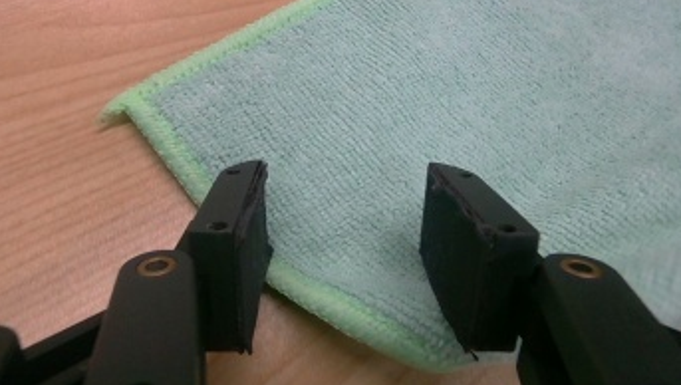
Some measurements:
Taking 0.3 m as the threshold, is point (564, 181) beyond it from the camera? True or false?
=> false
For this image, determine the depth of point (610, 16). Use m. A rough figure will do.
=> Somewhere near 0.18 m.
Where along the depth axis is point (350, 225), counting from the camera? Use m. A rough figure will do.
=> Roughly 0.10 m from the viewpoint.
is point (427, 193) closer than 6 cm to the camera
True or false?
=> false
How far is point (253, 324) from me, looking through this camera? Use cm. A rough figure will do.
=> Somewhere near 8 cm.
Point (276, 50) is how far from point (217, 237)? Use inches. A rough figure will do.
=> 3 in
